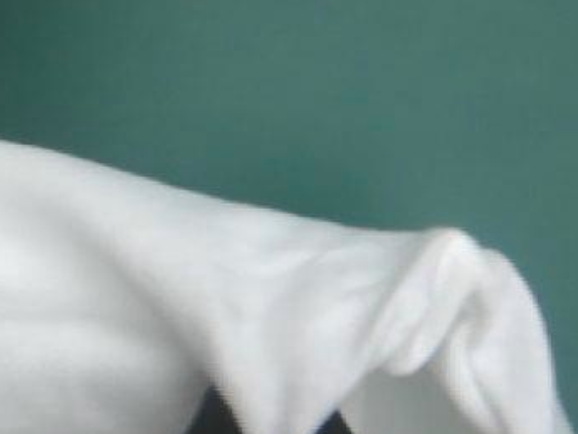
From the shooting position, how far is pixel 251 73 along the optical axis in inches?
7.40

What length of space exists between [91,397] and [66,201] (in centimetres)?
3.2

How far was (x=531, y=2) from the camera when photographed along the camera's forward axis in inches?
7.44

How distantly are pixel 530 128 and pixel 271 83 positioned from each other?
0.192 ft

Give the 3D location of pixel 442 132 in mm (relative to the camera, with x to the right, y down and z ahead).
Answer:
(34, -19, 188)

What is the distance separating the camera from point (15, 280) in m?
0.137

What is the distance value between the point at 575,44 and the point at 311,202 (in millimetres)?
68

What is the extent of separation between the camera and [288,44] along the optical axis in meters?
0.188

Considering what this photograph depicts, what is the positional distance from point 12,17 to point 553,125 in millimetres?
124

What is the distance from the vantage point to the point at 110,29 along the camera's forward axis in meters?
0.188

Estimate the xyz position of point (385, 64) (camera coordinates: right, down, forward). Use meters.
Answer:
(0.022, -0.034, 0.188)

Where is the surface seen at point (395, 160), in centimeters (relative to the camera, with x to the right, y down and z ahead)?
(2.4, -1.3, 18.7)

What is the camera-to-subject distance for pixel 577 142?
188 mm

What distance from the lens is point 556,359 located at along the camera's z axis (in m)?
0.186

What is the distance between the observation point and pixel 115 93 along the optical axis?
0.615 ft

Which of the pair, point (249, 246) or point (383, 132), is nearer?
point (249, 246)

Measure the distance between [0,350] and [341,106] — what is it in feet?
0.303

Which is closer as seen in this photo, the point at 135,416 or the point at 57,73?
the point at 135,416

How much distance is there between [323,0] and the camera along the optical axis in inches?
7.43

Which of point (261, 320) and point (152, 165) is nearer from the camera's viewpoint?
point (261, 320)
